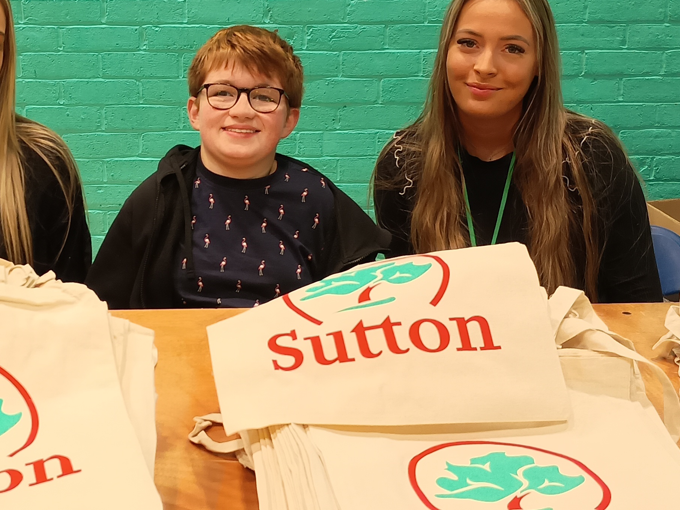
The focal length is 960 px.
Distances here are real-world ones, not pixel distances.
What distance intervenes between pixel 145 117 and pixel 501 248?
235 centimetres

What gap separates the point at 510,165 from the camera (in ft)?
7.19

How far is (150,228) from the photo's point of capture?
5.97 ft

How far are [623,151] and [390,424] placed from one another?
142cm

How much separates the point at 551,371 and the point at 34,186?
1.35 meters

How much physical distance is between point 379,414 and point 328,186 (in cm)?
95

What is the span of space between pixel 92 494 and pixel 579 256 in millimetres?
1524

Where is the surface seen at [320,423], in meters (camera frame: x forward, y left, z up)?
(1.05, 0.02, -0.18)

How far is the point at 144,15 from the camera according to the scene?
10.6 feet

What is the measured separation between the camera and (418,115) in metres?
3.48

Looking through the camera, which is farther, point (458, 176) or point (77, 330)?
point (458, 176)

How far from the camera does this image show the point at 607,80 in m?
3.59

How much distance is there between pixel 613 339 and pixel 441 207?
0.98m

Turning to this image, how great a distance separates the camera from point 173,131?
334cm

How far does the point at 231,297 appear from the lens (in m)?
1.80

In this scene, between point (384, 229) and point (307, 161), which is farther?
point (307, 161)

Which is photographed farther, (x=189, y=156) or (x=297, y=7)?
(x=297, y=7)

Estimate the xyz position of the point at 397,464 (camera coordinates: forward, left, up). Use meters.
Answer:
(0.99, -0.05, -0.21)

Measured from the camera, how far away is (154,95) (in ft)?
10.8

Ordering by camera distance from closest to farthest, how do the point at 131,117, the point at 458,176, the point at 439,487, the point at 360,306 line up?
1. the point at 439,487
2. the point at 360,306
3. the point at 458,176
4. the point at 131,117

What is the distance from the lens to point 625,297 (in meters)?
2.21

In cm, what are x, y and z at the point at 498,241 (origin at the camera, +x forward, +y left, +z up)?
(220, -34, 3)

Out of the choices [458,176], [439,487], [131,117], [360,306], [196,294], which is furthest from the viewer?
[131,117]
